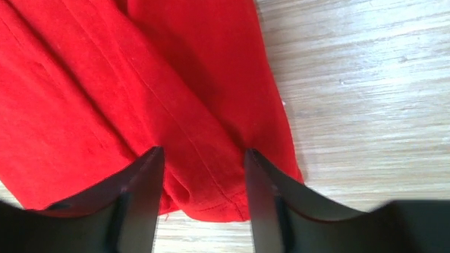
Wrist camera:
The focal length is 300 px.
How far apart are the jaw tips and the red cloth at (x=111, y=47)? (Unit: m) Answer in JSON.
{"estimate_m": 0.073}
